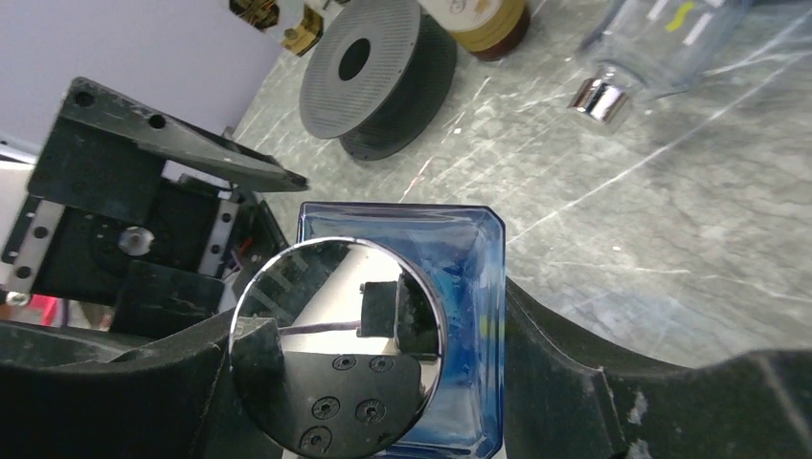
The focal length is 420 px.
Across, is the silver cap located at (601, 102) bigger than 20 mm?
Yes.

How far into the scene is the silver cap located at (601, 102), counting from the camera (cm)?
The estimated depth of the silver cap located at (601, 102) from the camera is 24.8 cm.

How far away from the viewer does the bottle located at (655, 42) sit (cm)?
Relative to the camera, the bottle located at (655, 42) sits at a depth of 22.8 cm.

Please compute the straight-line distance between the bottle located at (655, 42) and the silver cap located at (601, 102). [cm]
The bottle located at (655, 42) and the silver cap located at (601, 102) are 4.0 cm apart.

